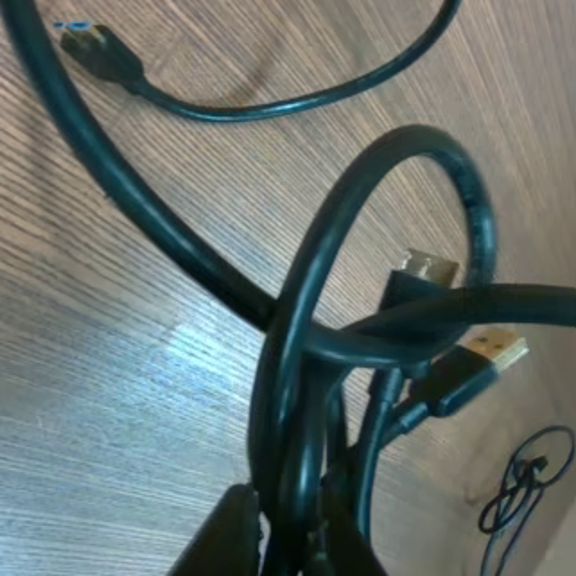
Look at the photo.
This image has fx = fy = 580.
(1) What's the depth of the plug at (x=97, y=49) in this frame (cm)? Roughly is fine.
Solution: 18 cm.
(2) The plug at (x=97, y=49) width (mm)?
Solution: 14 mm.
